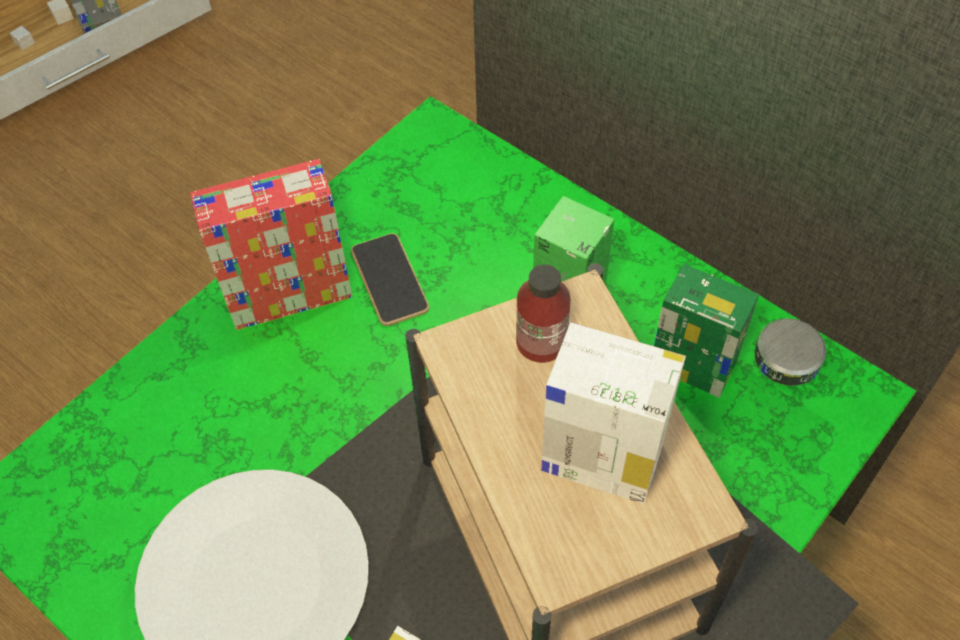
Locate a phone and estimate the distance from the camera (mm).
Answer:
(390, 279), 1503 mm

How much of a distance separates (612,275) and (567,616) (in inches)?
21.76

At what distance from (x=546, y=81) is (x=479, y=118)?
8.65 inches

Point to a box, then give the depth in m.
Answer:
(273,243), 1.355 m

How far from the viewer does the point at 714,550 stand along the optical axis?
1.288m

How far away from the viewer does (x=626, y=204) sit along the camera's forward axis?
1761 mm

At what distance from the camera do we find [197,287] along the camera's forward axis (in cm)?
228.9

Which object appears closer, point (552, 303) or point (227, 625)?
point (552, 303)

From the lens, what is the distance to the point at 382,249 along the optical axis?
153.2 cm

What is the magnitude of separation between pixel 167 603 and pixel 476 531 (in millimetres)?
360

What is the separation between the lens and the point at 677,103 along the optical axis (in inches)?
59.91

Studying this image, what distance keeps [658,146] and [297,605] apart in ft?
2.699

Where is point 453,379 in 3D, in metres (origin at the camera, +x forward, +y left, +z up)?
(1.091, 0.026, -0.059)

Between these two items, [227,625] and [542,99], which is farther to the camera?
[542,99]

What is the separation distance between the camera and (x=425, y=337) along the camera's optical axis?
1.119m

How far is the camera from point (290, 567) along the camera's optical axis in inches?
50.49

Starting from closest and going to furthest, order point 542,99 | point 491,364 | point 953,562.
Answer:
point 491,364, point 542,99, point 953,562

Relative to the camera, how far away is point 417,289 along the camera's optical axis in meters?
1.493

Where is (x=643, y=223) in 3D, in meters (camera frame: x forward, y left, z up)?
(1.765, -0.261, 0.154)
